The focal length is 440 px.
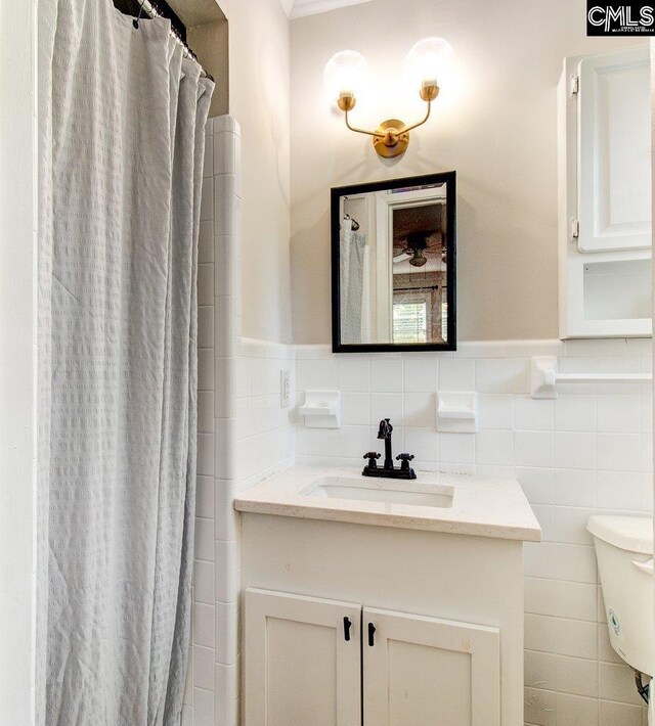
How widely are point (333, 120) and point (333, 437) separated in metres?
1.18

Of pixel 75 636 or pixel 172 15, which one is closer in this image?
pixel 75 636

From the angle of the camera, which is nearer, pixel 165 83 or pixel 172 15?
pixel 165 83

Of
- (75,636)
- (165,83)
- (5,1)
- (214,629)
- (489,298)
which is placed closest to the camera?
(5,1)

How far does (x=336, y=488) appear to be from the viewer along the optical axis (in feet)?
4.87

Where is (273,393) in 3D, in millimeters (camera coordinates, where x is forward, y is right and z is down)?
(1512, -185, 104)

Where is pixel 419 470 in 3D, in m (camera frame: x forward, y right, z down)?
(1.54, 0.32, 0.38)

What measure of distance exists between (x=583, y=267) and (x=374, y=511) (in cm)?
95

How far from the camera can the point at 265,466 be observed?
1.43m

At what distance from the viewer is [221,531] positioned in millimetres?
1199

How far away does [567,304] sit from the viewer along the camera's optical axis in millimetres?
1329

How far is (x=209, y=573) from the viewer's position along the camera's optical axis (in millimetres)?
1208

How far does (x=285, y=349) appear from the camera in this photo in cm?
162

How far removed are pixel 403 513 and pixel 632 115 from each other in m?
1.28

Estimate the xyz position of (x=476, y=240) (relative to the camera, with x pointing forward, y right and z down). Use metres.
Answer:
(1.51, 0.51, -0.42)

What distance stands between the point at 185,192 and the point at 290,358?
0.73 meters

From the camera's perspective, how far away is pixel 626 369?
1355 mm

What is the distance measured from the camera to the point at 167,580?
1.08 meters

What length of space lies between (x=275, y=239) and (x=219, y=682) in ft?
4.46

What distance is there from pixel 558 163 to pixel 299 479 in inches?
52.3

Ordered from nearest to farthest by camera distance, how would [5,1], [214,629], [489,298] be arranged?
[5,1] → [214,629] → [489,298]

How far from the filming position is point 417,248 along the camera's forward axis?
5.03ft

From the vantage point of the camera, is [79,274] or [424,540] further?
[424,540]
